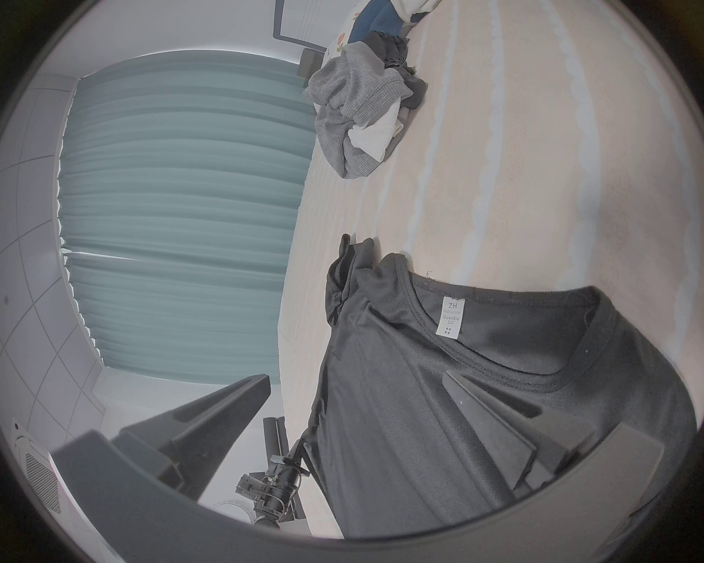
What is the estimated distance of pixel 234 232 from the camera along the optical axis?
4.388 ft

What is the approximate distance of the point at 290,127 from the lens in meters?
1.13

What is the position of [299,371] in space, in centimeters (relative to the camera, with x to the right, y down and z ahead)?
(-18.5, 31.8, 62.6)

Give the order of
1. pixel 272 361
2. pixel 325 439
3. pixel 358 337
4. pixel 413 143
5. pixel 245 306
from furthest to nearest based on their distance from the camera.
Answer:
1. pixel 272 361
2. pixel 245 306
3. pixel 325 439
4. pixel 358 337
5. pixel 413 143

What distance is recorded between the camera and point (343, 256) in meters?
0.32

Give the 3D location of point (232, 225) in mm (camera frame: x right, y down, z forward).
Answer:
(-933, -437, 1305)

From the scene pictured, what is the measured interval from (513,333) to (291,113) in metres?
1.70

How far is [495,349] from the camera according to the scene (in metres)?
0.11

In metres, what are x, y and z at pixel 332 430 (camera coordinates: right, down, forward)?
(-0.039, 0.294, 0.317)

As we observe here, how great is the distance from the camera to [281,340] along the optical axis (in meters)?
1.15

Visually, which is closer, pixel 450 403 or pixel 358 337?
pixel 450 403

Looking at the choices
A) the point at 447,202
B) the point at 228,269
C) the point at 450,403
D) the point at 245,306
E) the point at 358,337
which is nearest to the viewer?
the point at 450,403

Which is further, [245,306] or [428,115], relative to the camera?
[245,306]

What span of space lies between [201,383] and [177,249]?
1.75m

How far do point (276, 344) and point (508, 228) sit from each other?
225.7 centimetres

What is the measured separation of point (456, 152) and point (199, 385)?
294.8 centimetres

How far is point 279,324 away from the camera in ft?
4.37

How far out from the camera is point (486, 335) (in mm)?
115

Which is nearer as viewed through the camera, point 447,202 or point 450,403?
point 450,403

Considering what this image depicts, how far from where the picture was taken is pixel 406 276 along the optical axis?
0.631 feet

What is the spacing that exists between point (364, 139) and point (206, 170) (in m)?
1.45

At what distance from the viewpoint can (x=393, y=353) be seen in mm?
197

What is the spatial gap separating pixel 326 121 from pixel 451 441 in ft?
1.56
